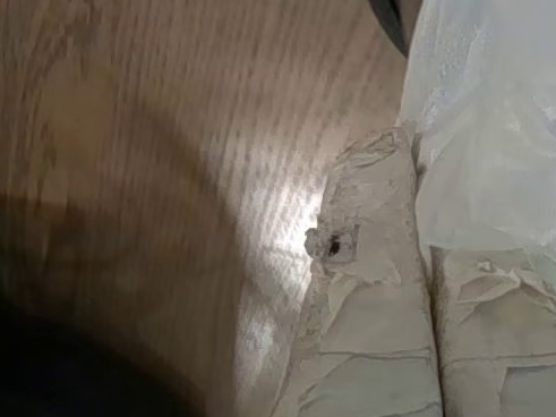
[request] From where this photo was taken, how far away is pixel column 238, row 81? I need it in centimeters. Digits only.
[reply] 49.2
[request] What distance separates pixel column 5, row 292 from the camera? I need it in centimeters. Digits only.
[reply] 59.6
[request] Find the depth of pixel column 205, row 304. I need it in centimeters. Digits only.
[reply] 59.2
[request] distance from pixel column 238, row 81 to pixel column 205, row 304? I need it in centimeters. Digits only.
[reply] 19.2
[request] How far off is pixel column 274, row 228 from whoever took this picture? I need it in centimeters. Digits only.
[reply] 55.0
[request] Range to pixel column 33, row 119? I need it in centimeters. Digits only.
[reply] 51.7
[request] Estimate the camera's range to pixel column 322, row 39. I need it in centimeters. Digits only.
[reply] 47.3
